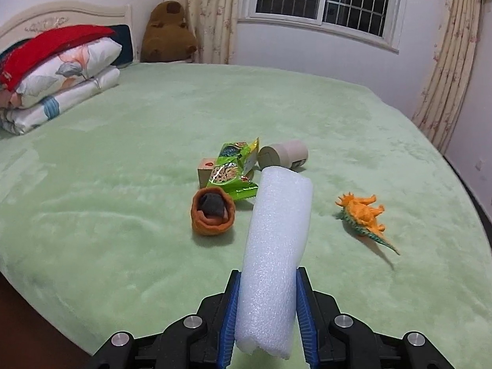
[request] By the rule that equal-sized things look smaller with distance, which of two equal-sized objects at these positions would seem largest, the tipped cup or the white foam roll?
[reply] the white foam roll
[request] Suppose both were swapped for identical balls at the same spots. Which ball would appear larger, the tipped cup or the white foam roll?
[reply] the white foam roll
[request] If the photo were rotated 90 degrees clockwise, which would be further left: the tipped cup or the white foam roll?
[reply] the white foam roll
